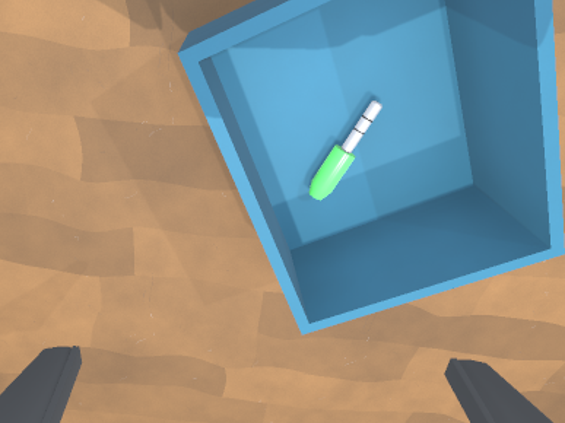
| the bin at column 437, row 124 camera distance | 27.0 centimeters |
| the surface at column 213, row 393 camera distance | 35.2 centimeters |
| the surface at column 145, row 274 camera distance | 29.3 centimeters |
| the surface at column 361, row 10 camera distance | 23.7 centimeters |
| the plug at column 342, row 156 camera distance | 25.7 centimeters |
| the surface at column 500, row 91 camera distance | 22.1 centimeters |
